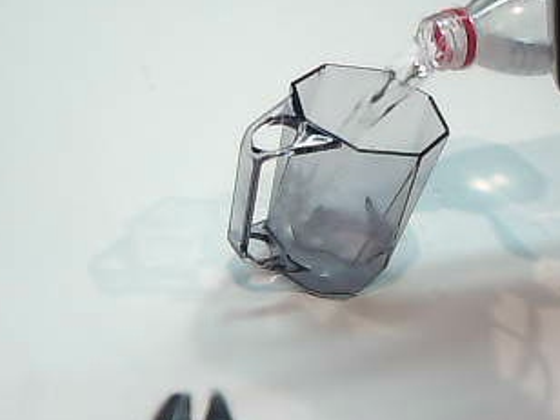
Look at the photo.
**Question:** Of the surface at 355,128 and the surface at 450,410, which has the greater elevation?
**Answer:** The surface at 355,128

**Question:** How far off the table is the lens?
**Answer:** 12.4 in

